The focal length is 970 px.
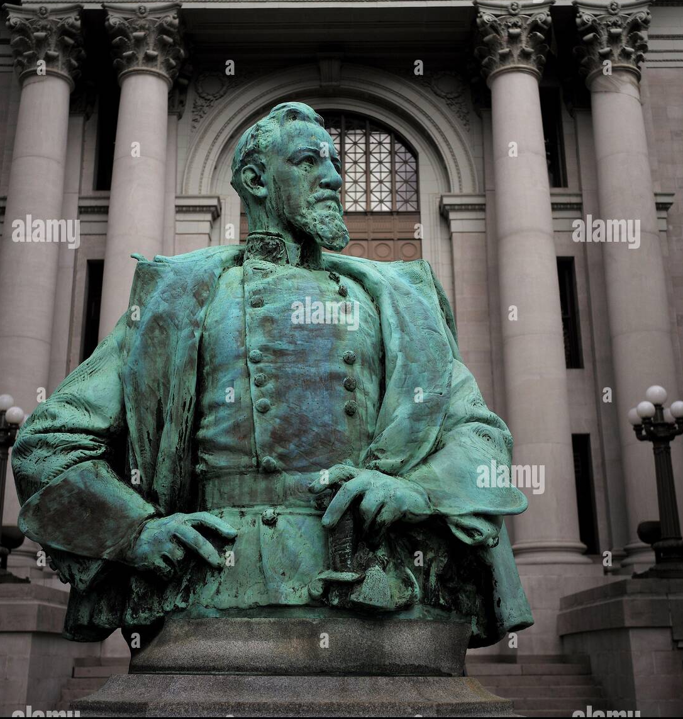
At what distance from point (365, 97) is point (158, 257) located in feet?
69.8

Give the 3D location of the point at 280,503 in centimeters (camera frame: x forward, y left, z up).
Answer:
(275, 17, -41)

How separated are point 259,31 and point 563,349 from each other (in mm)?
10091

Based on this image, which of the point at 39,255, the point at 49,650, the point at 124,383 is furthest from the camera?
the point at 39,255

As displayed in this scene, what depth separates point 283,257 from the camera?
10.5ft

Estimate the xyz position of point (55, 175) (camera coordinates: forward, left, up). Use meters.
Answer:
(20.53, 6.10, 3.92)

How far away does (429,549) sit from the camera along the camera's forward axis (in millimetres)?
2656

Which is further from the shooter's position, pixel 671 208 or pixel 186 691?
pixel 671 208

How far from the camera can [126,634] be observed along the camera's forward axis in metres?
2.89

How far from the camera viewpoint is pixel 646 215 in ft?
66.7

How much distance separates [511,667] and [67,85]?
49.7 ft

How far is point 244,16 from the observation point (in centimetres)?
2178

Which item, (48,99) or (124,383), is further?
(48,99)

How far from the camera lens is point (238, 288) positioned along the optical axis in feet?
10.2

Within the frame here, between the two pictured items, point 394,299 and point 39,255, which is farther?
point 39,255

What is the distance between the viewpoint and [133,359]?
293cm

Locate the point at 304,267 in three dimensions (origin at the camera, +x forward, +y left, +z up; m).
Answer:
(3.21, 0.12, 0.31)

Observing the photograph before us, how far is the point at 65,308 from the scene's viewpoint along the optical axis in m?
21.2

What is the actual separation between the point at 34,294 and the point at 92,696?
17970 mm

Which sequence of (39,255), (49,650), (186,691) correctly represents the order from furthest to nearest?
(39,255), (49,650), (186,691)

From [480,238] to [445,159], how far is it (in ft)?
7.53

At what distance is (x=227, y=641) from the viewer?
2.48 m

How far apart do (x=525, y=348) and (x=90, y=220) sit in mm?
10310
